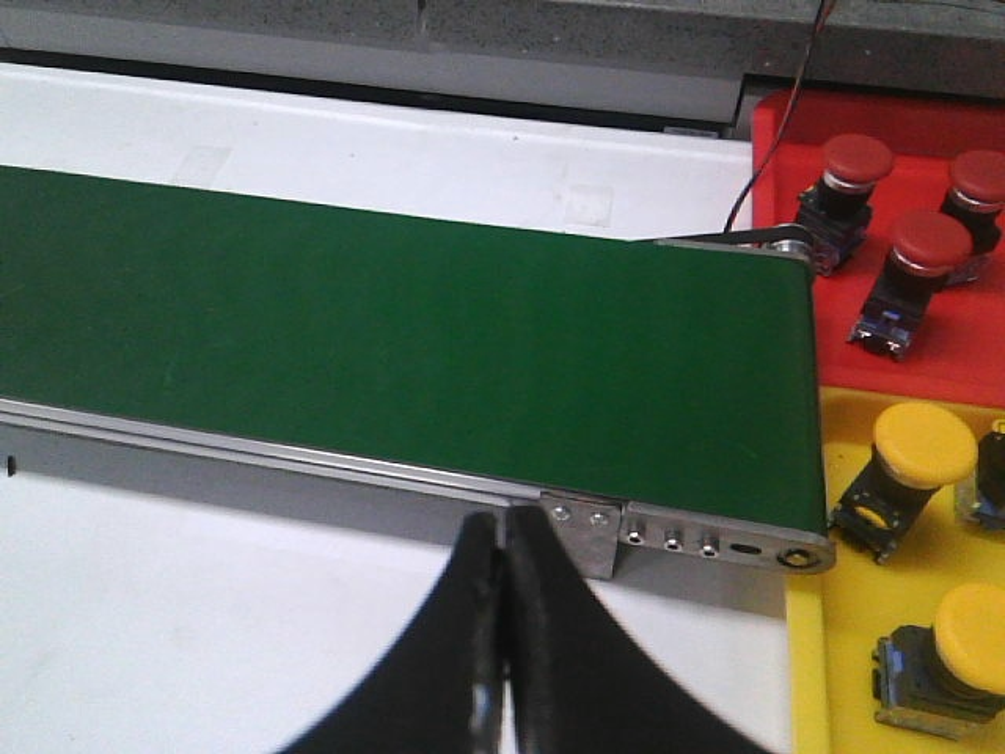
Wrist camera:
What should the robot do to move the red button near (856, 157) to where the yellow tray near (850, 605) is? Give the distances along the camera's left/right, up/down and forward/back. (Unit: metres) Use signs: + is right and up and forward. Answer in JSON. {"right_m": -0.037, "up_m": -0.217, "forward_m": -0.074}
Compared with 0.025 metres, is the round yellow dome-capped button near (927, 446) narrower? Answer in JSON. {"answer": false}
Which horizontal direction must the red tray near (953, 362) itself travel to be centred in the picture? Answer in JSON. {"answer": "left"}
With respect to the round yellow dome-capped button near (927, 446), what is the relative position of the red tray near (953, 362) along the camera's left/right, up/down and forward/back axes? (Unit: metres) Count right and up and forward as positive. Answer in JSON. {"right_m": 0.080, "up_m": 0.033, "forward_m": 0.120}
